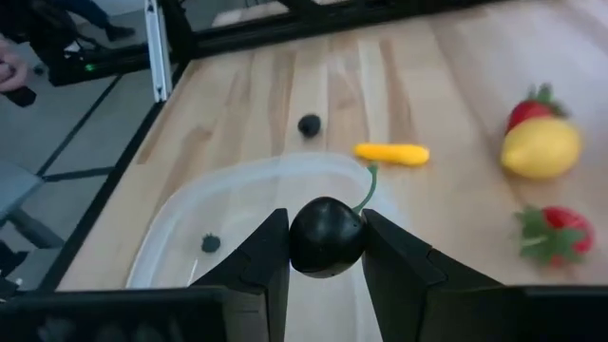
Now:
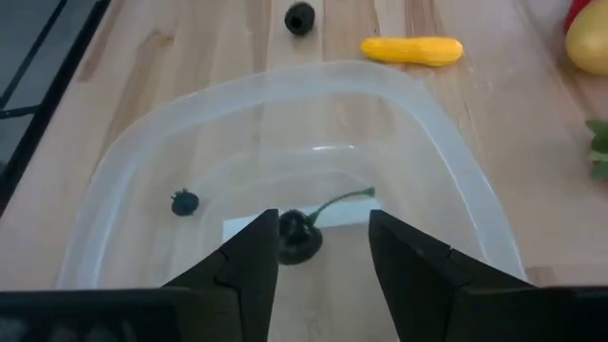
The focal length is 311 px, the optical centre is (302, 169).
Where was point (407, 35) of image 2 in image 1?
[389, 140]
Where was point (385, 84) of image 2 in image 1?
[371, 177]
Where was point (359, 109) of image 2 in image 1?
[351, 197]
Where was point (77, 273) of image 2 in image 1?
hidden
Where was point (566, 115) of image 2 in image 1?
[505, 208]
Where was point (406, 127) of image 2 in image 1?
[385, 212]
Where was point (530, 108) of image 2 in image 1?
[478, 201]
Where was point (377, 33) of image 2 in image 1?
[367, 138]
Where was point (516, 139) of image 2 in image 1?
[467, 224]
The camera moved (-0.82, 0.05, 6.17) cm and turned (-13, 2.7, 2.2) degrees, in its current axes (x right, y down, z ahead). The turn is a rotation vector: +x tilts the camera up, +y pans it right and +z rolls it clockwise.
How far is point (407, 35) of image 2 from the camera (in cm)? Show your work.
In image 1: (389, 140)
Lens distortion: small
With the camera's turn undone = (389, 140) rotated by (13, -2.7, -2.2) degrees = (375, 64)
Shift in x = 375 - 407 = -32 px
Pixels from centre = 375 - 302 = 73 px
Depth = (focal length × move right - pixels from centre × move ahead) / shift = (311 × (-0.82) - 73 × 6.17) / (-32) = (-255.02 - 450.41) / (-32) = -705.43 / (-32) = 22.0 cm
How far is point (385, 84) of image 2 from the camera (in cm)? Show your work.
In image 1: (371, 177)
Lens distortion: small
With the camera's turn undone = (371, 177) rotated by (13, -2.7, -2.2) degrees = (356, 103)
Shift in x = 356 - 385 = -29 px
Pixels from centre = 356 - 302 = 54 px
Depth = (focal length × move right - pixels from centre × move ahead) / shift = (311 × (-0.82) - 54 × 6.17) / (-29) = (-255.02 - 333.18) / (-29) = -588.2 / (-29) = 20.3 cm
